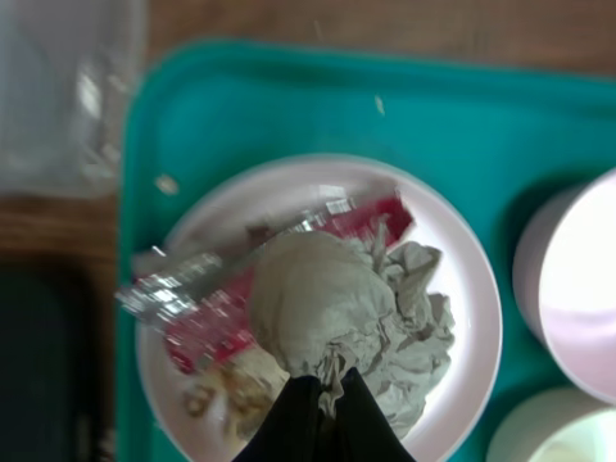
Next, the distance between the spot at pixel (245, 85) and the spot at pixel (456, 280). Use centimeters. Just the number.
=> 15.3
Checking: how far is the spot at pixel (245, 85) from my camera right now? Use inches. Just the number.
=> 8.5
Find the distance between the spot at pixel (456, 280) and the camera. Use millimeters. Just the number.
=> 226
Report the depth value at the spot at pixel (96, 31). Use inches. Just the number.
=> 8.1
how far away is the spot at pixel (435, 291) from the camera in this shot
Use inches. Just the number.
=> 9.0
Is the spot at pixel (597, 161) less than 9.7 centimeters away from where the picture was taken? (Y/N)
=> N.
